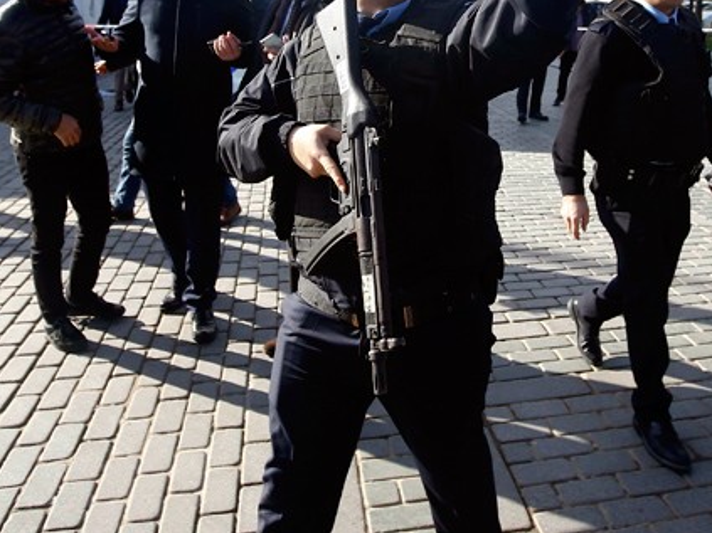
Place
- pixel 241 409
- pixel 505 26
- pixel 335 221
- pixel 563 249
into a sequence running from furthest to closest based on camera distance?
pixel 563 249, pixel 241 409, pixel 335 221, pixel 505 26

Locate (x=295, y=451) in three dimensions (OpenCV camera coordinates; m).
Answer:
(-0.17, 0.51, 2.45)

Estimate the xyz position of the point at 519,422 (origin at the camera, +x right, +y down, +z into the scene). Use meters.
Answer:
(0.74, 0.71, 3.92)

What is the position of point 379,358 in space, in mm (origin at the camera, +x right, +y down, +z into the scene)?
(57, 218, 2059)

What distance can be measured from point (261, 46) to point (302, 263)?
2.74 meters

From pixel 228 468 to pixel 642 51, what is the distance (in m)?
2.39

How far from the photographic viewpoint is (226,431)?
3.95 meters

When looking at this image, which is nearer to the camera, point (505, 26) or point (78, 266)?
point (505, 26)

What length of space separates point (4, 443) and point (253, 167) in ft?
7.27

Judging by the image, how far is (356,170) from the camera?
6.64ft

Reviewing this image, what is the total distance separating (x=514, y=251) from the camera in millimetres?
6565

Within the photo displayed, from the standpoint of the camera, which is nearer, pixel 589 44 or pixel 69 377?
pixel 589 44

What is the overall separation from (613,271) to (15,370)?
3.89 m

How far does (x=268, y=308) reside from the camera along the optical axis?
5480 mm

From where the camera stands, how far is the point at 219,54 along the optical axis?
4499 mm

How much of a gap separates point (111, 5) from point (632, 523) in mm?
10335

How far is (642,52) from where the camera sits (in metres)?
3.39

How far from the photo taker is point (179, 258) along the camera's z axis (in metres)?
5.35

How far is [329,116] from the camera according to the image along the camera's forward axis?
226 centimetres

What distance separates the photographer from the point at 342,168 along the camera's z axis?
2.09 meters

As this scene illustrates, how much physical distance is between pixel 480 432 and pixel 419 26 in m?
1.17

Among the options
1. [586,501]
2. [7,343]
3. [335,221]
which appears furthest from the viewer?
[7,343]

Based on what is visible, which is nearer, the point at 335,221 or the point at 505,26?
the point at 505,26
